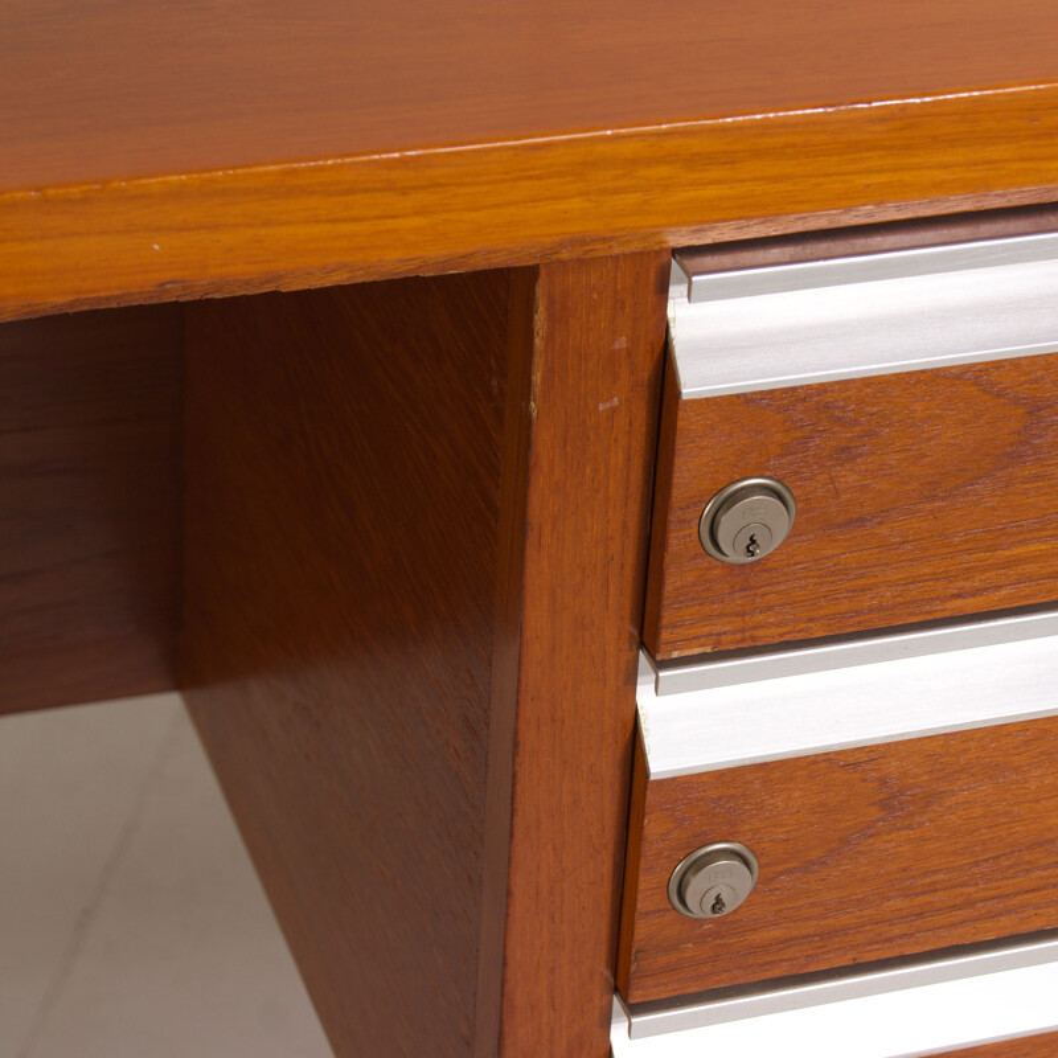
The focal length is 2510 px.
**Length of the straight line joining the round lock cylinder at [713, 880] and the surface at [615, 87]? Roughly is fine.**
Around 252 mm

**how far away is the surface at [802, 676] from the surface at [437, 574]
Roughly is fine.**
Around 124 mm

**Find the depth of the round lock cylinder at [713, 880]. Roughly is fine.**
Around 788 mm

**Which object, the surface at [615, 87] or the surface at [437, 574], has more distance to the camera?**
The surface at [437, 574]

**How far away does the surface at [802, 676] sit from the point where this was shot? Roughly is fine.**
Around 787 mm

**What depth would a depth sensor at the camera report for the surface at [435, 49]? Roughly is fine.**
Around 711 mm

